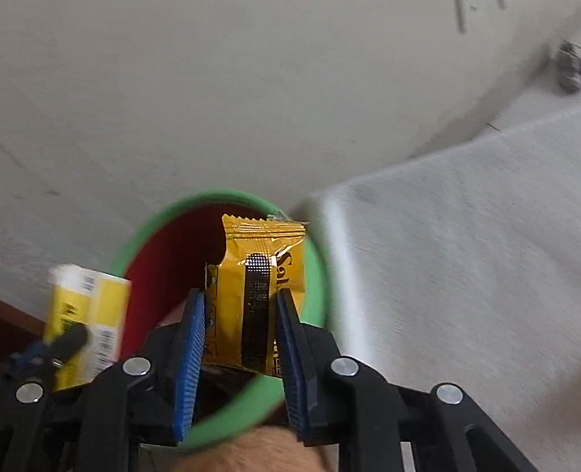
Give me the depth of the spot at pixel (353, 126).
0.603 metres from the camera.
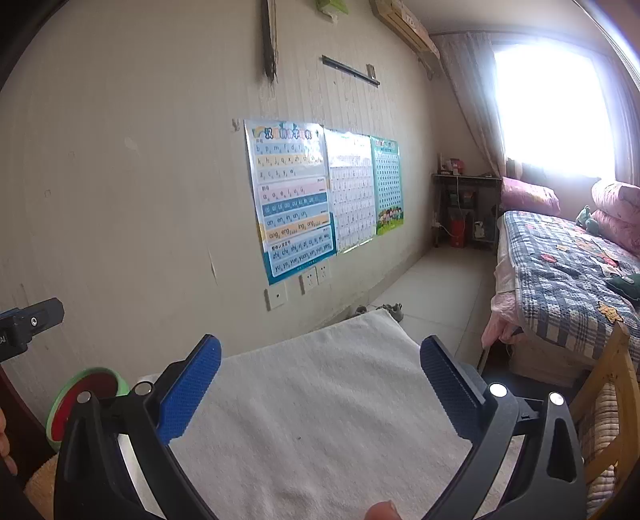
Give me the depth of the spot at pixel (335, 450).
0.245 metres from the camera.
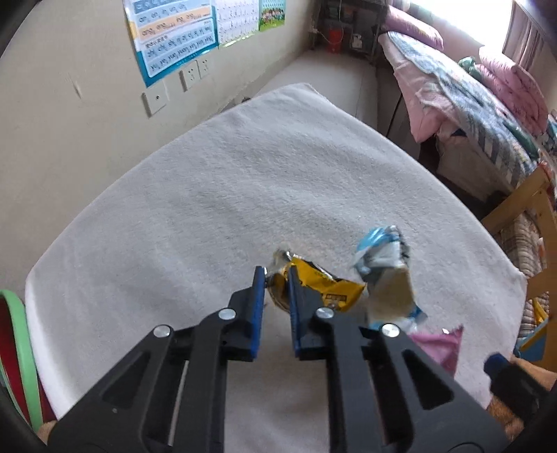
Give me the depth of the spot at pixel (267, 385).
0.123 metres from the camera.
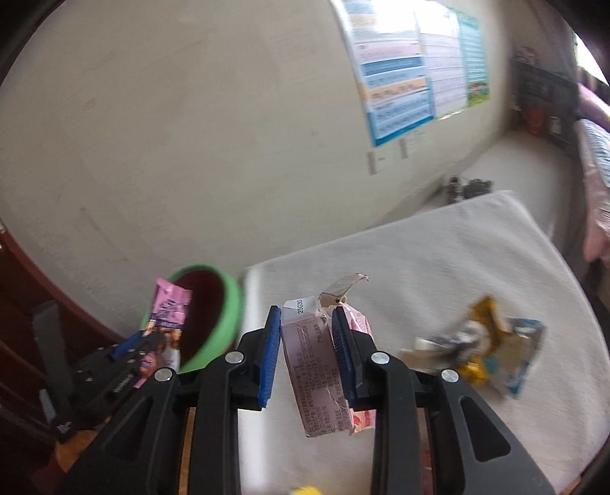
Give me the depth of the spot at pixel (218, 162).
0.476 metres from the camera.
